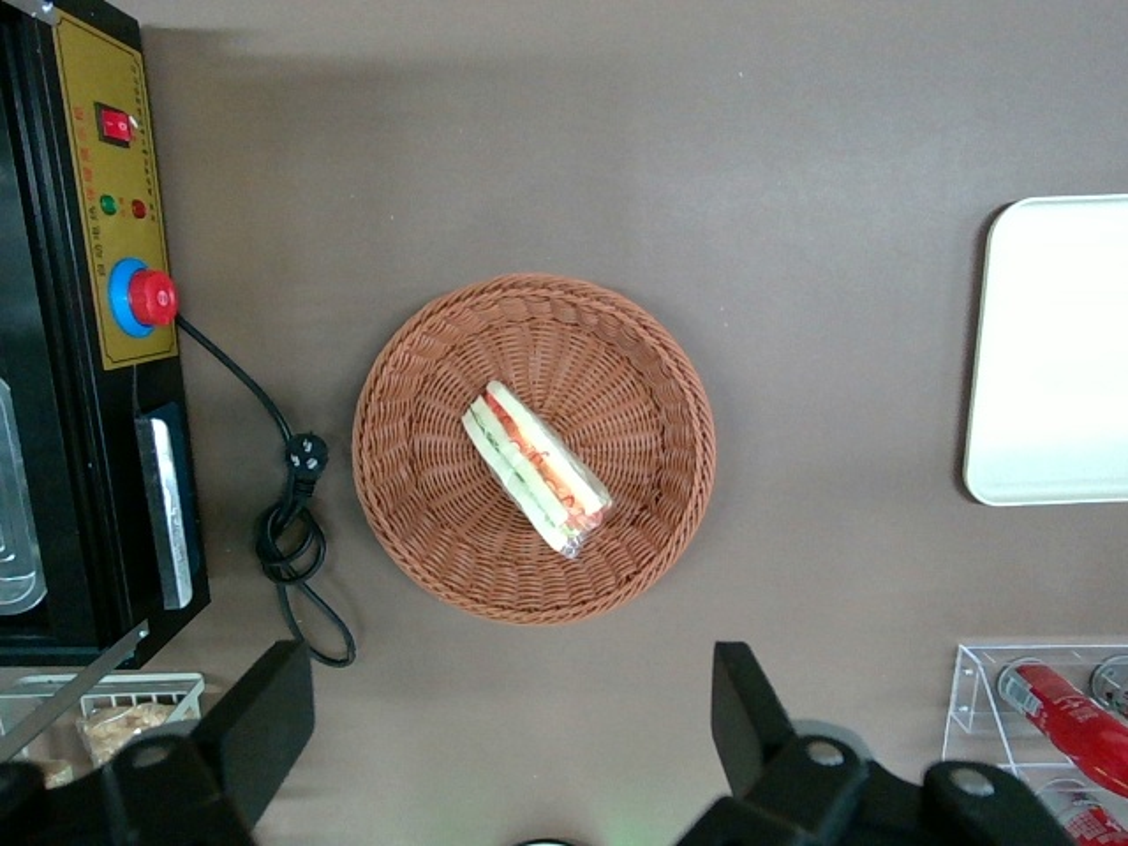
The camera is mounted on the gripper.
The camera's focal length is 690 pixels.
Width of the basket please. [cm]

29 centimeters

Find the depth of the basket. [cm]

60 centimeters

